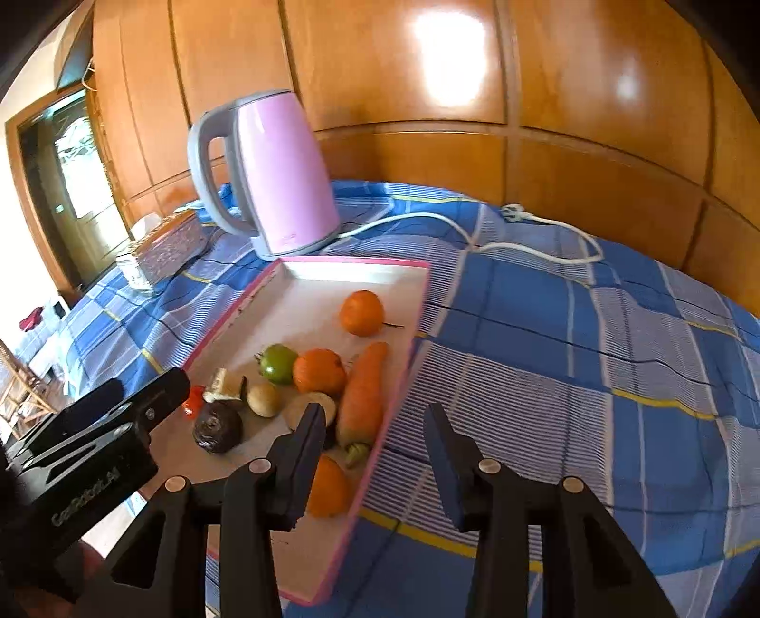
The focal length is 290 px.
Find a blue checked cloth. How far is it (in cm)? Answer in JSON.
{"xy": [616, 372], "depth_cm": 20.1}
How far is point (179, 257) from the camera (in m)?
0.45
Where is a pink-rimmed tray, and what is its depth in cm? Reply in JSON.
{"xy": [291, 305], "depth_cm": 31.1}
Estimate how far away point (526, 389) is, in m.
0.21
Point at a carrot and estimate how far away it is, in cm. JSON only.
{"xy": [360, 415], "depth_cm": 17.3}
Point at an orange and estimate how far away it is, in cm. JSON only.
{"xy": [362, 314], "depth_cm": 24.5}
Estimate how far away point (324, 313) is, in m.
0.29
